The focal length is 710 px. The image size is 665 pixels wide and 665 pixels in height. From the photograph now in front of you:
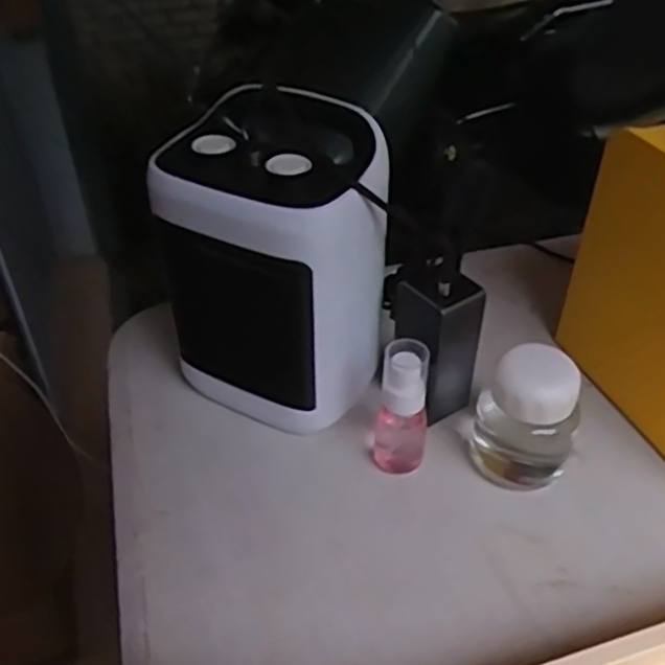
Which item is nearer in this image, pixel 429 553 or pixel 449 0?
pixel 429 553

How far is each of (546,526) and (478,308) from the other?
0.565ft

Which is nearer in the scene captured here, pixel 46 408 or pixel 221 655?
pixel 221 655

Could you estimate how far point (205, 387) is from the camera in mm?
629

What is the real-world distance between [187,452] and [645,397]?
0.393 m

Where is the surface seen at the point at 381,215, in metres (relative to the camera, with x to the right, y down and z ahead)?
(0.036, -0.086, 0.522)

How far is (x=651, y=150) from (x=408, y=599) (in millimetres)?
377

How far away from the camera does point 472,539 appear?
0.531m

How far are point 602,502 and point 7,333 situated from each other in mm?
1077

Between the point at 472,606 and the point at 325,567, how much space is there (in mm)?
106

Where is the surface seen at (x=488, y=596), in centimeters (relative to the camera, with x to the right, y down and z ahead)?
(10.8, 18.3, 49.2)

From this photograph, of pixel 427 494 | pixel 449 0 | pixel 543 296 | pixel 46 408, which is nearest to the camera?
pixel 427 494

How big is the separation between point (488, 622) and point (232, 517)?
203 millimetres

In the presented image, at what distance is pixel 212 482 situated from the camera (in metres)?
0.576

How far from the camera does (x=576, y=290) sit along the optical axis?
65.3 cm

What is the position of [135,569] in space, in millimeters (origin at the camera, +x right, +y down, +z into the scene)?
(-140, 168, 504)

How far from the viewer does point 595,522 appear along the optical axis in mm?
532

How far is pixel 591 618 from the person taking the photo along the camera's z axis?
47.4 centimetres

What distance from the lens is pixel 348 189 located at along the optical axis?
47.5 cm

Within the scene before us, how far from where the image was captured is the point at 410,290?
55.2cm

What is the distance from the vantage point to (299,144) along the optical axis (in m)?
0.515

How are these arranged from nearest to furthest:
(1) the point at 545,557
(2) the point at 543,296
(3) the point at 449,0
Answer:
1. (1) the point at 545,557
2. (2) the point at 543,296
3. (3) the point at 449,0

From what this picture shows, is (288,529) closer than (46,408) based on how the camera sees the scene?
Yes
